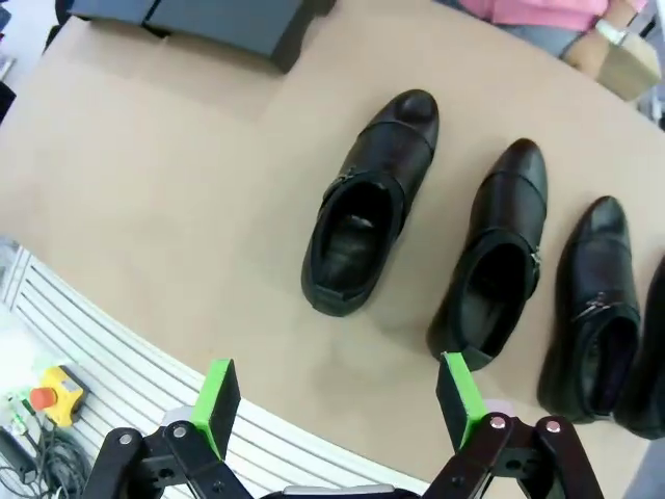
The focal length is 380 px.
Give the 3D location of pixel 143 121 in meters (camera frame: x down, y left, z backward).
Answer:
(-0.187, 0.259, -0.450)

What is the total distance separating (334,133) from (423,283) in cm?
20.1

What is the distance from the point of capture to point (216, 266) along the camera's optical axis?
414 mm

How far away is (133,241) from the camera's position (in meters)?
0.424

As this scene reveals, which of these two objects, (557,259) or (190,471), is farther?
(557,259)

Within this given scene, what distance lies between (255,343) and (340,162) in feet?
0.736

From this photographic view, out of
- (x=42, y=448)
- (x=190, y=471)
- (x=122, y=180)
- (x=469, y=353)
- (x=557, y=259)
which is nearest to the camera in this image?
(x=190, y=471)

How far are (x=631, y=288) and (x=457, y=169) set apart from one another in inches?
9.61

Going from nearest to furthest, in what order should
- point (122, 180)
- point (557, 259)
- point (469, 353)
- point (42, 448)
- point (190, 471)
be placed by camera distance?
1. point (190, 471)
2. point (469, 353)
3. point (557, 259)
4. point (122, 180)
5. point (42, 448)

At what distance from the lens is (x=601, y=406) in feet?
0.957

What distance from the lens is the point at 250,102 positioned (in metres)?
0.443

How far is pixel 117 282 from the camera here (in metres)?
0.417

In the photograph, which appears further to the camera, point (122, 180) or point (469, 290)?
point (122, 180)

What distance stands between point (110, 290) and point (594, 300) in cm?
55.5

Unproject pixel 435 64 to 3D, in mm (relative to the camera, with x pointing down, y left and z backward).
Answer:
(-252, -134, -438)

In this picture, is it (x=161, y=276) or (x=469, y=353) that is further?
(x=161, y=276)

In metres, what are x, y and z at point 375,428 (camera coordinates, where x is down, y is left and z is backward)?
(0.185, -0.046, -0.379)

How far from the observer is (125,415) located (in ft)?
1.726

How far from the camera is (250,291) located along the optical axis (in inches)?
16.05

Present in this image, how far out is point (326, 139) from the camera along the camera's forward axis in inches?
16.91

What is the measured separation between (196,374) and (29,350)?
0.352 meters

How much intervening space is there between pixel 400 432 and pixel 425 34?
0.503 metres

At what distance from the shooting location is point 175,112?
448mm
